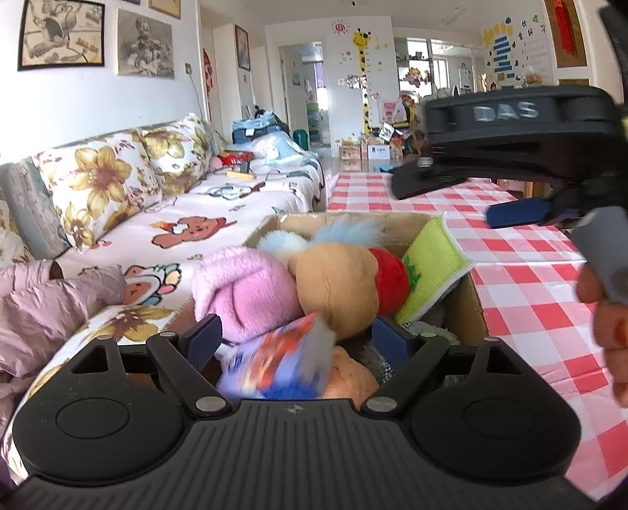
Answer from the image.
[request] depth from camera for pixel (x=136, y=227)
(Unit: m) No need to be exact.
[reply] 0.91
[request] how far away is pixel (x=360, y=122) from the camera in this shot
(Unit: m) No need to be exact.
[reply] 3.96
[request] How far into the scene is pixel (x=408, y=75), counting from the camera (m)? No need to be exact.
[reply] 4.05
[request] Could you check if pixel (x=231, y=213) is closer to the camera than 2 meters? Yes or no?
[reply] Yes.
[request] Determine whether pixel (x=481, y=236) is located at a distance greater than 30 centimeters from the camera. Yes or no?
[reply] Yes.
